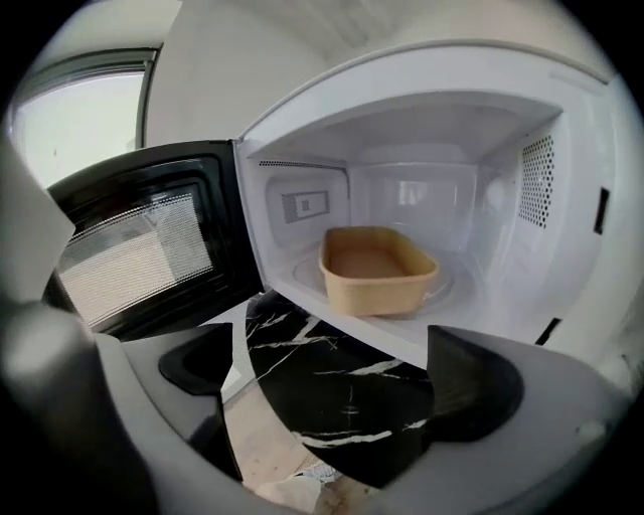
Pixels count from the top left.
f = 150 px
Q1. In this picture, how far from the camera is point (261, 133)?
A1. 13.2 centimeters.

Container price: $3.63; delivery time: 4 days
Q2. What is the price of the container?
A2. $3.63

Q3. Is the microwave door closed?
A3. No, it's open.

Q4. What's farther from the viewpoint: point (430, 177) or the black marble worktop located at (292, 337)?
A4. Point (430, 177).

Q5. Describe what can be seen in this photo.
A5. A white microwave stands with its dark door swung open to the left, and an open tan container sits inside it. Two gripper fingers with black tips reach in from the bottom of the view. Below the microwave is a black surface with white veins, and there is a bright window at the upper left.

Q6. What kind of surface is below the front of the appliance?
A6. It is a black, marble-patterned surface with white veins.

